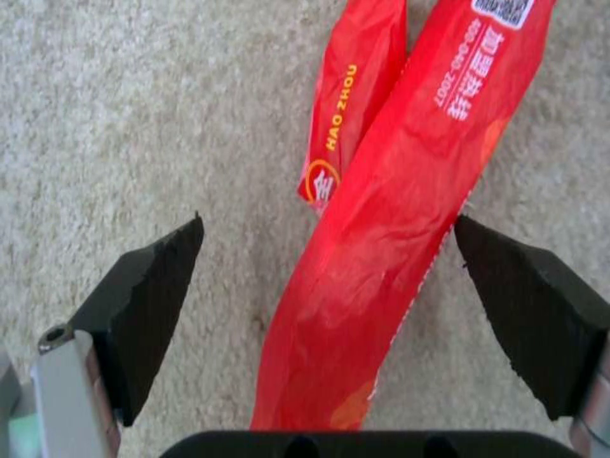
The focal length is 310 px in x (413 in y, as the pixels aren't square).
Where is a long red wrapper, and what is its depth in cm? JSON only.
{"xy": [426, 148], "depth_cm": 11.5}
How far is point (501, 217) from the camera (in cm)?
14.2
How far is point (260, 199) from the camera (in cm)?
16.5
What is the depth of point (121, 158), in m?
0.185
